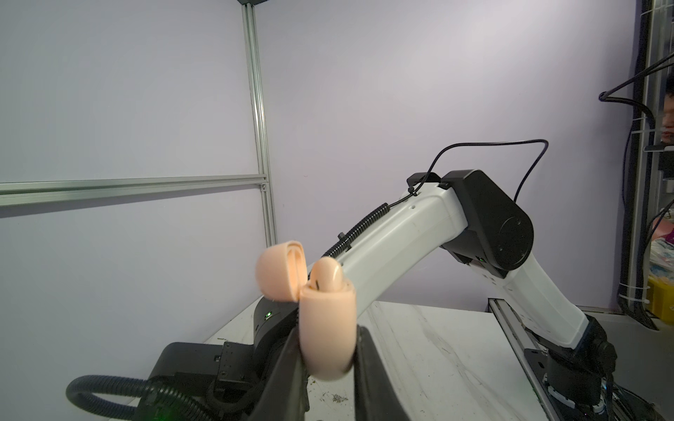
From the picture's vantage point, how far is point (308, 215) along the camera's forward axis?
86.5cm

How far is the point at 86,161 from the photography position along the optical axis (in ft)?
1.36

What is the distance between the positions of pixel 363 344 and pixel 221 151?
0.74 m

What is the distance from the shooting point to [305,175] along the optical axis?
84.6 centimetres

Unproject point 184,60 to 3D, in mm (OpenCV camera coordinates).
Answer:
(-371, -348, 599)

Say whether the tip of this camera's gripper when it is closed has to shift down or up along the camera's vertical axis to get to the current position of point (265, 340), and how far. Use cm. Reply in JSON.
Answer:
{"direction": "down", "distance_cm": 5.3}

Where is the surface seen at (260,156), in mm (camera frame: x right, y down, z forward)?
(-260, -173, 868)

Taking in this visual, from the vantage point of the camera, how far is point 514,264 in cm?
24.9

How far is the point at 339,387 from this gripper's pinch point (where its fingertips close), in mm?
447

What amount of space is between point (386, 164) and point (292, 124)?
35.2 cm

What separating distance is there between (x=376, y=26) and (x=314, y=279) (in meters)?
0.82

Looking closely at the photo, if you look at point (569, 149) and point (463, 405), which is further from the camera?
point (569, 149)

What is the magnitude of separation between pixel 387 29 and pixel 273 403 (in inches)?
33.35

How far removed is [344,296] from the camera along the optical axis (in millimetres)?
82

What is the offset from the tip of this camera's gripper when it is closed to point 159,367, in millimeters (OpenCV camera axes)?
(-140, 72, 97)

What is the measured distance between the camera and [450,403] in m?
0.40

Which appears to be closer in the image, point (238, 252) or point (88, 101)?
point (88, 101)

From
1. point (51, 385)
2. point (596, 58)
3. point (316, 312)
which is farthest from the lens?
point (596, 58)

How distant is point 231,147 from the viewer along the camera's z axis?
74.4 centimetres

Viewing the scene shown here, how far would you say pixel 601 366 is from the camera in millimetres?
321

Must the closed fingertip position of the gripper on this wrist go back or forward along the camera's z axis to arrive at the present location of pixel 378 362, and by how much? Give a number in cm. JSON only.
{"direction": "back", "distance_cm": 2.0}

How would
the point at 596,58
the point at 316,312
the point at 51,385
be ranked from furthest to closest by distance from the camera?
the point at 596,58 > the point at 51,385 > the point at 316,312

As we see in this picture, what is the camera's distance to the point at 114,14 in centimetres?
45.9

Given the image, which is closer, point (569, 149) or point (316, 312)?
point (316, 312)

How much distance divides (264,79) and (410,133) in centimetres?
54.0

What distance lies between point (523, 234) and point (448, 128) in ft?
1.67

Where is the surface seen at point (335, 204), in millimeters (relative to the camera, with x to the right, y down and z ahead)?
(14, -9, 824)
